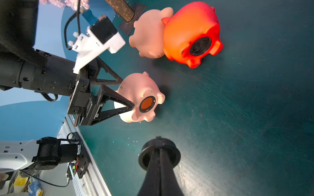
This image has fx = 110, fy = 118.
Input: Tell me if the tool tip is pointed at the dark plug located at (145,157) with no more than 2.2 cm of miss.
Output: Yes
